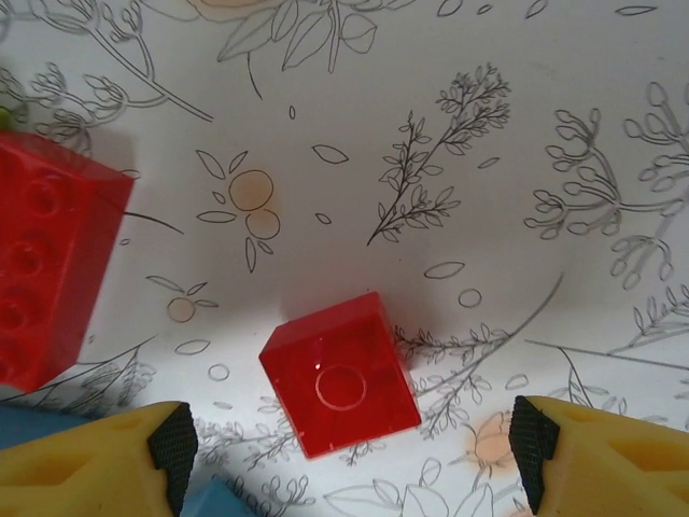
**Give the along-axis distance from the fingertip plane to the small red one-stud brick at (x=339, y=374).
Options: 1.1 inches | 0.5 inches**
0.5 inches

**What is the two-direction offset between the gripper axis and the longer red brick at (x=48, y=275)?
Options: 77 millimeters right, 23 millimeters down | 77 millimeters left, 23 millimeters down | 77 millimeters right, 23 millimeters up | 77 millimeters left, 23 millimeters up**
77 millimeters left, 23 millimeters up

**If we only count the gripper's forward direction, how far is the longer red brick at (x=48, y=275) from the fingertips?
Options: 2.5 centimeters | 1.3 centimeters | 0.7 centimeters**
2.5 centimeters

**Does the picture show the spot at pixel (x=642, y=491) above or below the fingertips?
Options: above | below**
below

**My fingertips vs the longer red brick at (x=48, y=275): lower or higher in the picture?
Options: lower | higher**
lower

